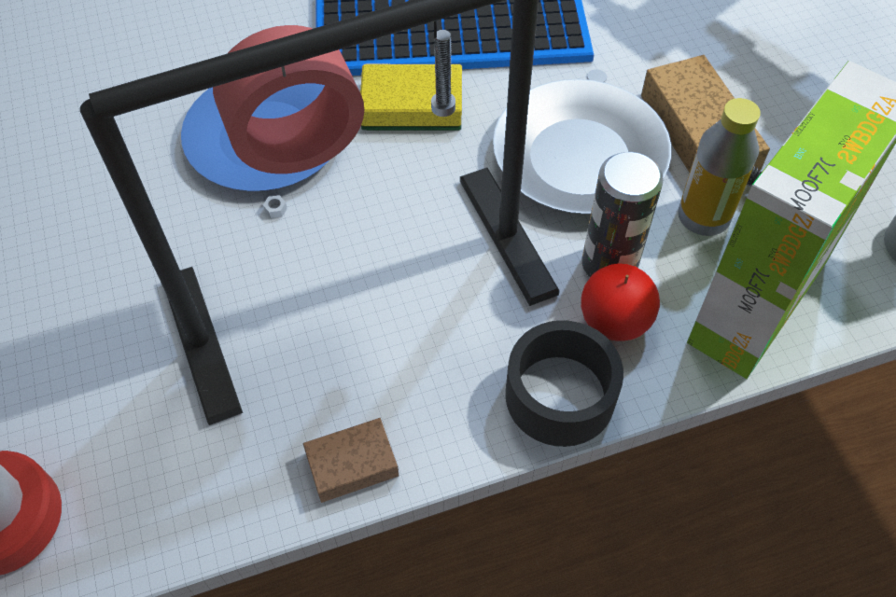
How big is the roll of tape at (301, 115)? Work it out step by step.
Physical size ≈ 9.9 cm
Edges: (228, 137), (362, 98)
Apparent size = √((362 - 228)² + (137 - 98)²) = 140 px
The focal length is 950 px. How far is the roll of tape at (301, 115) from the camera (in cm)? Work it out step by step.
Distance = focal length × physical size / apparent size = 950 × 9.9 / 140 = 67.2 cm
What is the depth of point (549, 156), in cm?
96.3
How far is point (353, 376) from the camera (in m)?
0.833
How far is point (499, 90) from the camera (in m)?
1.018
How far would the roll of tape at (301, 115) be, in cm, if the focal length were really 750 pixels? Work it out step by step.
Distance = focal length × physical size / apparent size = 750 × 9.9 / 140 = 53.0 cm
